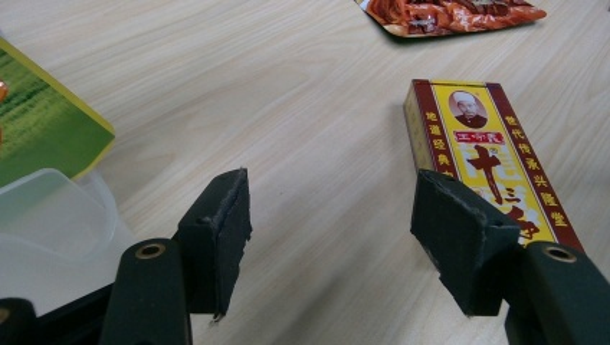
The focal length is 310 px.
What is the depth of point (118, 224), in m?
0.164
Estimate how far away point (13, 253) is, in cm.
15.3
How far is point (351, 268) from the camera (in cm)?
15.5
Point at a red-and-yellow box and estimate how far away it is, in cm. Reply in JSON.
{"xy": [471, 144], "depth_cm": 17.1}
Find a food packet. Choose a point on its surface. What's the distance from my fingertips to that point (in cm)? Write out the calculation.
Where the fingertips would meet: at (331, 193), depth ≈ 11.4 cm
Food packet: at (412, 17), depth ≈ 27.6 cm
Forward = object depth - fingertip depth = 27.6 - 11.4 = 16.2 cm
Right of the fingertips ≈ 8.6 cm
Down from the fingertips ≈ -14.5 cm
Distance = √(forward² + right² + down²) = √(16.2² + 8.6² + (-14.5)²) = 23.4 cm
